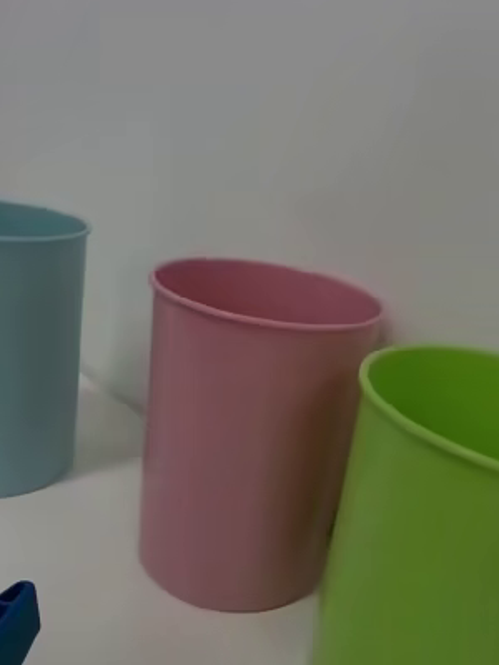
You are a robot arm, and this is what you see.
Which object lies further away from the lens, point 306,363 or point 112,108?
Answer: point 112,108
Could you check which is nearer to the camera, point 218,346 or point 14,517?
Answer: point 218,346
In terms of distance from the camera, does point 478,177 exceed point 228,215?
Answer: nope
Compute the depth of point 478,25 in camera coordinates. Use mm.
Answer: 421 millimetres
